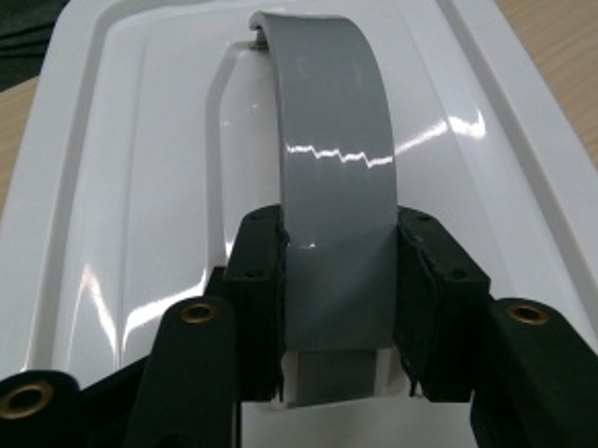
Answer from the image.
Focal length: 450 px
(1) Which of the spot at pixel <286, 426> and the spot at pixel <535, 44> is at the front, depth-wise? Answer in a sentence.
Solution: Comparing the spot at pixel <286, 426> with the spot at pixel <535, 44>, the nearer to the camera is the spot at pixel <286, 426>.
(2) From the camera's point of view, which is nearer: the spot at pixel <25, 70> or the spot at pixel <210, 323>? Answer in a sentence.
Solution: Out of the spot at pixel <25, 70> and the spot at pixel <210, 323>, closest to the camera is the spot at pixel <210, 323>.
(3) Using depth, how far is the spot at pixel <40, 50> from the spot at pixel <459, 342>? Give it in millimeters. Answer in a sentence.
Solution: Between the spot at pixel <40, 50> and the spot at pixel <459, 342>, the distance is 1596 mm.
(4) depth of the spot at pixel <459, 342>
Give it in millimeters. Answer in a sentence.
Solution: The photo places the spot at pixel <459, 342> at a depth of 78 mm.
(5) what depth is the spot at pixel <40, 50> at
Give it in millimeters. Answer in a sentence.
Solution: The photo places the spot at pixel <40, 50> at a depth of 1338 mm.
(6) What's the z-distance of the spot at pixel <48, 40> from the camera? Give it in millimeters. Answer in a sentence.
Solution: Seen from the camera, the spot at pixel <48, 40> lies at a depth of 1358 mm.
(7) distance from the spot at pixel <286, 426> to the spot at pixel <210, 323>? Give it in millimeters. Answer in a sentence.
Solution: The distance from the spot at pixel <286, 426> to the spot at pixel <210, 323> is 169 mm.
